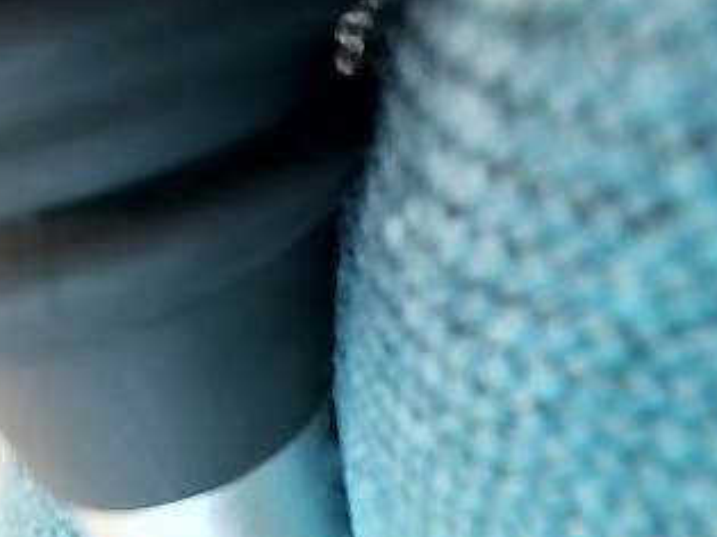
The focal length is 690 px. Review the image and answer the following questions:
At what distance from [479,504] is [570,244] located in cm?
2.7

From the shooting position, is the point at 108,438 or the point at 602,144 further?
the point at 108,438

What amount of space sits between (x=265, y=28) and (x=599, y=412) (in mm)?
40

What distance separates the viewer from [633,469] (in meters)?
0.05

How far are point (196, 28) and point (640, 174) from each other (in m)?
0.03

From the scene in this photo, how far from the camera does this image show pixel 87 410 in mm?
68

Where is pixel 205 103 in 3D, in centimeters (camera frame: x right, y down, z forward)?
(-1.2, -1.3, 5.6)

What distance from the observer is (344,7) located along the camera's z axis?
5.9 cm

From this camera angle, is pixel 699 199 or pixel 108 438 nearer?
pixel 699 199

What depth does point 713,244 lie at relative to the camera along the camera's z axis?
44 mm

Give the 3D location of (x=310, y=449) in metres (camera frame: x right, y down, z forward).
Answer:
(-0.005, 0.019, 0.074)

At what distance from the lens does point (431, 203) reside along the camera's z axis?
0.06 metres

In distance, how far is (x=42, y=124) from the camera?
2.03 inches

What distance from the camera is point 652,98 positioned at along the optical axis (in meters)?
0.04

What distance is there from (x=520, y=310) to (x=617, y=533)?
0.062ft

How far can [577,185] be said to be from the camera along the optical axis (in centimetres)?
5.0

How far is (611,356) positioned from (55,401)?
0.165ft

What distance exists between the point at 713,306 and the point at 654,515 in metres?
0.02

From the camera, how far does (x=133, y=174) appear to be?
57 millimetres

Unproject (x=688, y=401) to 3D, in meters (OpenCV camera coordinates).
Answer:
(0.023, 0.009, 0.047)
